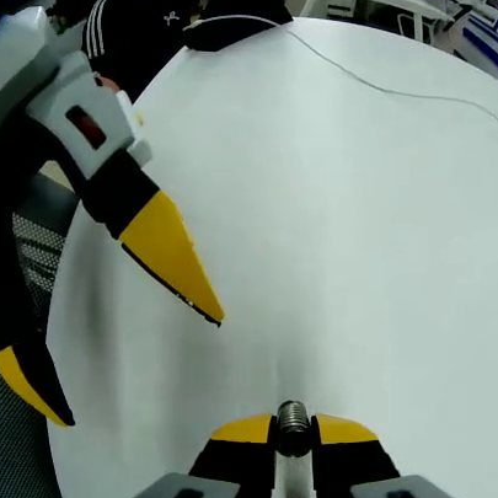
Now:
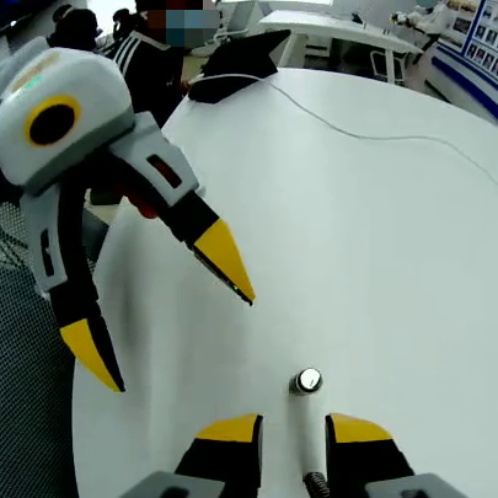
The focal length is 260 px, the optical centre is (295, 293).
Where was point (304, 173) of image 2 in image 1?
[321, 129]
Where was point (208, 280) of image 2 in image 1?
hidden
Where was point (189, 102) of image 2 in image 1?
[188, 51]
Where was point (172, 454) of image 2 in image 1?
[154, 477]
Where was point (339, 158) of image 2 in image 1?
[366, 113]
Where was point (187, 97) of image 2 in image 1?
[186, 46]
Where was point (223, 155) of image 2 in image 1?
[219, 107]
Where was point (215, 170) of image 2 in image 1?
[208, 124]
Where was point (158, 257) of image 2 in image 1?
hidden
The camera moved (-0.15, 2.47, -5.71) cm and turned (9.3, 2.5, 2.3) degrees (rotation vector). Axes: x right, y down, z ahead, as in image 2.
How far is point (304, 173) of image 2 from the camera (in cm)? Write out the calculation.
In image 1: (321, 129)
Lens distortion: too large to triangulate
Depth by eye ≈ 28.0 cm
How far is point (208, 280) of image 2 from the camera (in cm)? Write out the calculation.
In image 1: hidden, so can't triangulate
Depth by eye ≈ 21.7 cm
